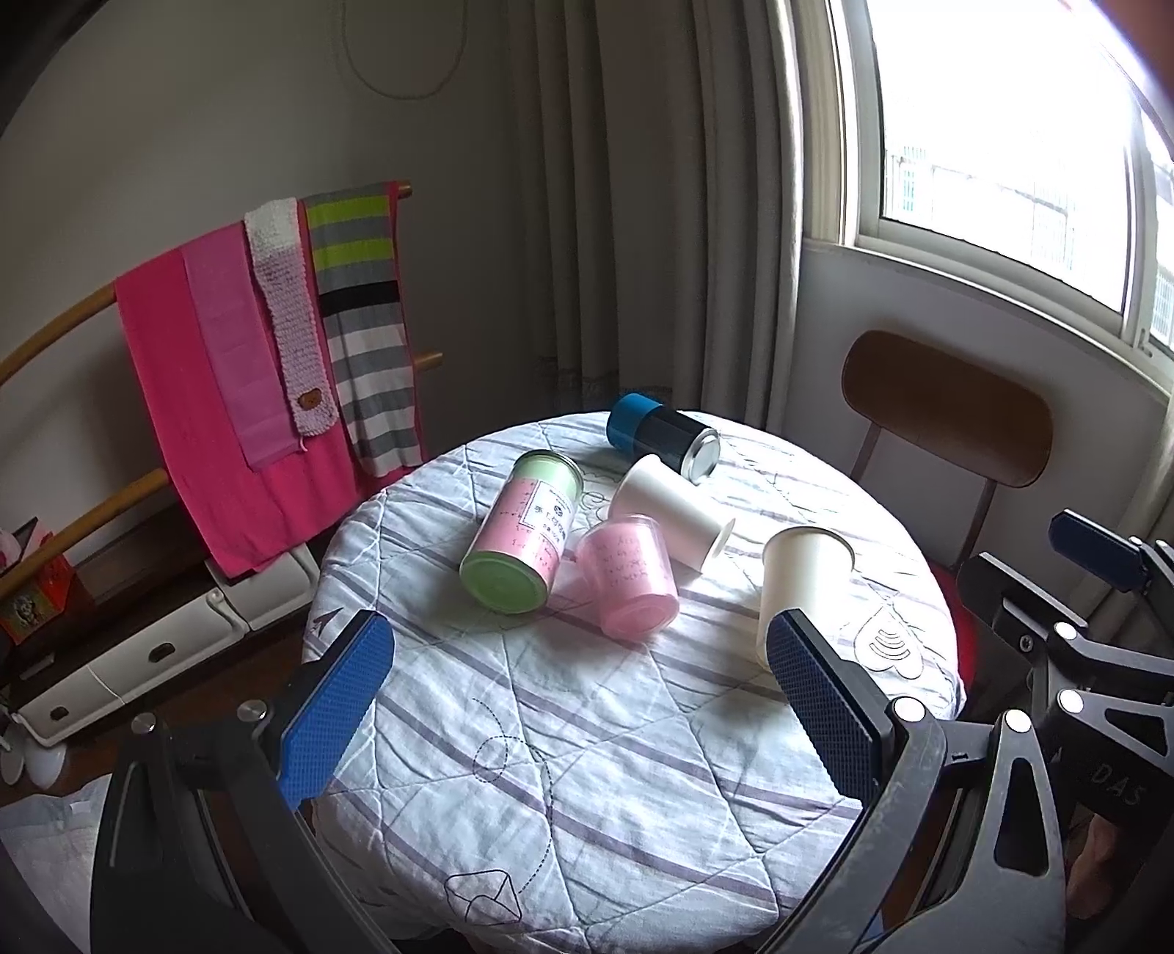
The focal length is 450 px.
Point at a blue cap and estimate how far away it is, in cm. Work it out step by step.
Position in the image: (631, 421)
Endpoints: (614, 447), (643, 395)
Size in the image = sqrt((643 - 614)**2 + (447 - 395)**2) = 60 px
Physical size ~ 6.4 cm
Distance from the camera = focal length * physical size / size in the image = 450 * 6.4 / 60 = 48.0 cm
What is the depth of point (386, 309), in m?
0.964
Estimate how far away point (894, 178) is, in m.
0.650
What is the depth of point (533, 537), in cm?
31.8
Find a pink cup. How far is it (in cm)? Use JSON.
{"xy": [635, 584], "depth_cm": 28.5}
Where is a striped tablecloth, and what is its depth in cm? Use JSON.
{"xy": [588, 771], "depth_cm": 22.7}
